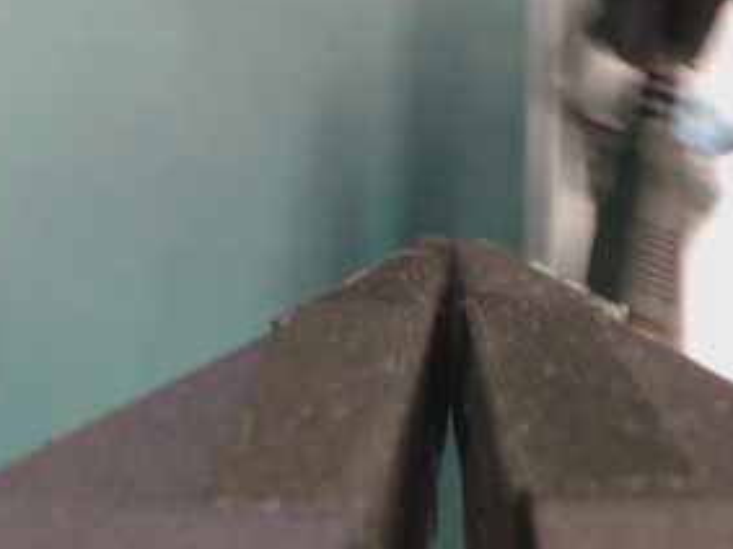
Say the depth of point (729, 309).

23.4 centimeters.

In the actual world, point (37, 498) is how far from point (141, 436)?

1.2 centimeters.

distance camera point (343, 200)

26.7 centimeters.

